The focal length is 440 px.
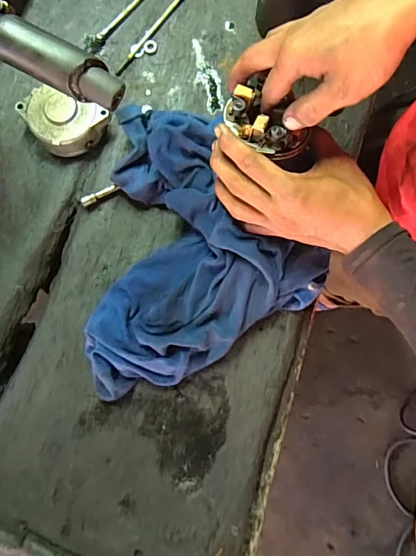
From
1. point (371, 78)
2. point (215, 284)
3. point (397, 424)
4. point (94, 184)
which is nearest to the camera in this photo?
point (371, 78)

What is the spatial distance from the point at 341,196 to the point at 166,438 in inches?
11.66

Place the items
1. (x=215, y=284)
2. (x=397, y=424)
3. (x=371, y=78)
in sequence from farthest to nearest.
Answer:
(x=397, y=424)
(x=215, y=284)
(x=371, y=78)

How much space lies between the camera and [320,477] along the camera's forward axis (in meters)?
1.298

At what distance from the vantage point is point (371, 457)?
51.02 inches

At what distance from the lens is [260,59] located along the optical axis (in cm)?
34.9

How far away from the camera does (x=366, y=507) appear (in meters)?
1.290

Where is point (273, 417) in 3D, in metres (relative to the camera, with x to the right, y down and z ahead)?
(0.066, 0.134, 0.487)

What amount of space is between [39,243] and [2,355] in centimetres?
12.2

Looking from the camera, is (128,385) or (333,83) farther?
(128,385)

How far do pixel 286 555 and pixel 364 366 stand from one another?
1.676ft

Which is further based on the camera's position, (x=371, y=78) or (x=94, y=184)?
(x=94, y=184)

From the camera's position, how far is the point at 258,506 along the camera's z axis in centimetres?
49.6

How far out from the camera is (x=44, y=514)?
469 mm

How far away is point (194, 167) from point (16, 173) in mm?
203

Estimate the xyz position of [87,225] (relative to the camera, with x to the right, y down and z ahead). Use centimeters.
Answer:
(-13.4, -6.3, 48.6)

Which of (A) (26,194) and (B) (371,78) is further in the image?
(A) (26,194)

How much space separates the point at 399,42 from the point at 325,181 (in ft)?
0.400

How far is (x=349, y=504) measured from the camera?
1290 millimetres

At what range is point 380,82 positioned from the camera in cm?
30.2

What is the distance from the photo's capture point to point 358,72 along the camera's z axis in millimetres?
295

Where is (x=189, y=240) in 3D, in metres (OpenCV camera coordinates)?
(-0.020, -0.045, 0.469)

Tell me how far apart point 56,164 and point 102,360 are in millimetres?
221
